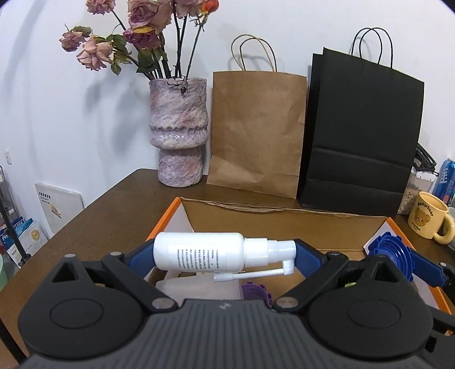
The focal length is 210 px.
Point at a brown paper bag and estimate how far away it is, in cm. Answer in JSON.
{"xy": [256, 133], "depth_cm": 43.5}
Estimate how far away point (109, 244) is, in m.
0.294
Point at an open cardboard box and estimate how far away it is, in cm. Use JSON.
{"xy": [284, 224], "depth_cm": 29.3}
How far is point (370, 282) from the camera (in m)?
0.062
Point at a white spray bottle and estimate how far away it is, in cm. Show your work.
Location: (198, 254)
Edge pixels: (223, 274), (225, 232)
Size in the image = √((225 − 223)² + (274 − 232)²) = 42 px
Real size ≈ 2.7 cm
Distance from the camera = focal length × real size ÷ size in the image = 210 × 2.7 ÷ 42 = 13.5 cm
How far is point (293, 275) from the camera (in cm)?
26.1
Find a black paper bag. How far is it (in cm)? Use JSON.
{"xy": [358, 136], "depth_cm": 34.8}
